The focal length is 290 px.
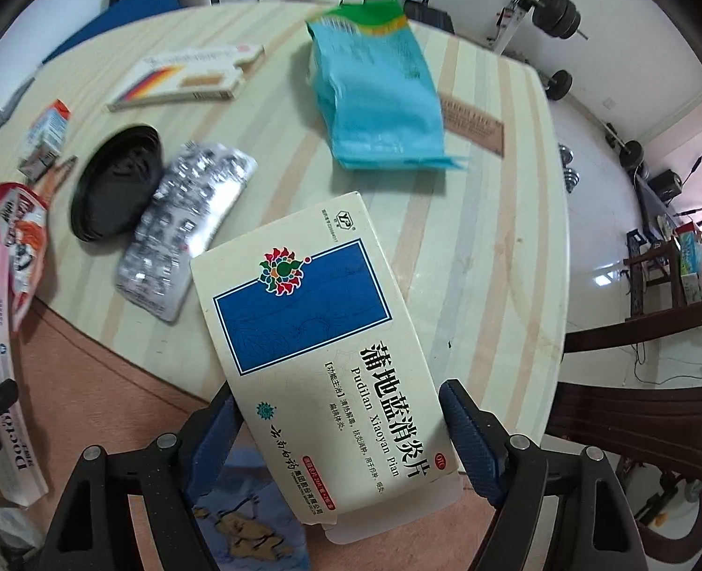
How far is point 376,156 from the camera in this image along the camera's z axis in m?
0.149

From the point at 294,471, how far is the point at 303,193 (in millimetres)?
133

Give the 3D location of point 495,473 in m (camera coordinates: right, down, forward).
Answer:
(0.041, 0.051, 0.061)

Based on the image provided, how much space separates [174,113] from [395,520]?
275 millimetres

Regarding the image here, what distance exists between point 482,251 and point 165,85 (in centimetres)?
26.8

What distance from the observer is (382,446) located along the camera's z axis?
0.313ft

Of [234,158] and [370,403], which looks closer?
[370,403]

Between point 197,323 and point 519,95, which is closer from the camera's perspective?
point 197,323

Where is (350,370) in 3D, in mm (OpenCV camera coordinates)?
(0, 30, 99)

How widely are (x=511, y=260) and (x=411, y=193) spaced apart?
0.073 m

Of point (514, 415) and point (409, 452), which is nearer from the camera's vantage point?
point (409, 452)

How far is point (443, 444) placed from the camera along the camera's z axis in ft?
0.316

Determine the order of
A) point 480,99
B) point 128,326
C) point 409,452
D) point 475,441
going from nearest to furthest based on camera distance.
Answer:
point 475,441 → point 409,452 → point 128,326 → point 480,99

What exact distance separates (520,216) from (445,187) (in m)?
0.058

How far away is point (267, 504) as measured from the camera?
11.3 cm

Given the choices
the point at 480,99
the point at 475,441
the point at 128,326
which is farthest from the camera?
the point at 480,99

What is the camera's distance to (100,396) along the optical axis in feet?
0.363

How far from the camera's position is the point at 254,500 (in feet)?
0.370

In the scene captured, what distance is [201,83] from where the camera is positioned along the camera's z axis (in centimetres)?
16.1

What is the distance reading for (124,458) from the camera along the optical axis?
5.6 cm

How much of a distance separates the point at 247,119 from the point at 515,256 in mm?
189

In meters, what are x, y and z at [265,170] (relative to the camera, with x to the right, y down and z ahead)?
(-0.047, -0.065, 0.150)

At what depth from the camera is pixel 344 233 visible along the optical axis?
106 millimetres
